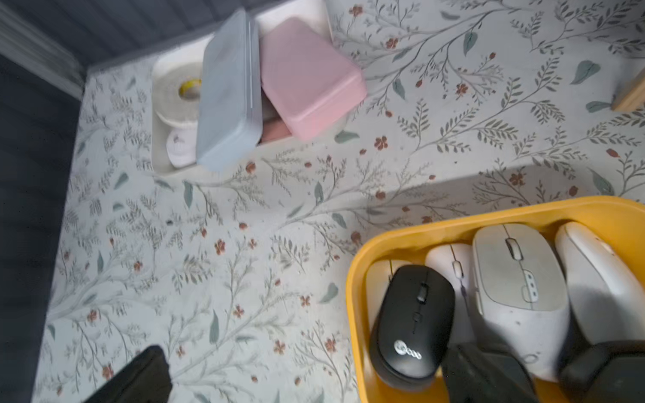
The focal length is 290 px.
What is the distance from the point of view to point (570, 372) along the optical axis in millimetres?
209

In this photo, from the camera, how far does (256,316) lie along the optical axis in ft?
1.076

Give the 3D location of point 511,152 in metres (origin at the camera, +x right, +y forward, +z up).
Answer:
(0.196, 0.315, 0.048)

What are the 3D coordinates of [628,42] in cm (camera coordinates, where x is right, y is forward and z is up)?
(31.6, 31.7, 15.5)

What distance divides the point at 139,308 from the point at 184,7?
1.445 ft

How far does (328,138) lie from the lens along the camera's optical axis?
0.364 metres

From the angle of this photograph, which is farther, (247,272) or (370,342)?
(247,272)

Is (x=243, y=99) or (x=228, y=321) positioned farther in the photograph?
(x=228, y=321)

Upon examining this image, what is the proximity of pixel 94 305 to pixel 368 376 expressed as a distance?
377 millimetres

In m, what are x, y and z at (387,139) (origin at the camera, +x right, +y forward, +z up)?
(0.076, 0.347, 0.069)

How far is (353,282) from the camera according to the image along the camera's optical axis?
10.23 inches

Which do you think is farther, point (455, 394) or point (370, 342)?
point (370, 342)

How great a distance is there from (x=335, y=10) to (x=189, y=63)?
22.8 centimetres

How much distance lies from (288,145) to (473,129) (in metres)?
0.216

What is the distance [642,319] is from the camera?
0.217 metres

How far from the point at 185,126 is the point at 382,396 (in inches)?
14.28

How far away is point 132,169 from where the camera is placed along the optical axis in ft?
1.393

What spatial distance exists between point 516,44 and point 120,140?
0.563m

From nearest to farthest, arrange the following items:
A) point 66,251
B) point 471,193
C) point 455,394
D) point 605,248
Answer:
1. point 455,394
2. point 605,248
3. point 471,193
4. point 66,251

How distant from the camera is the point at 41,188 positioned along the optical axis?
46.3cm

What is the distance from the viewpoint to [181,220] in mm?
382

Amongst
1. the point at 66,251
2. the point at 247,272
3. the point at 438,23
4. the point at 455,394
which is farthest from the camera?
the point at 66,251

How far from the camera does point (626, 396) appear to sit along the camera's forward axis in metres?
0.189
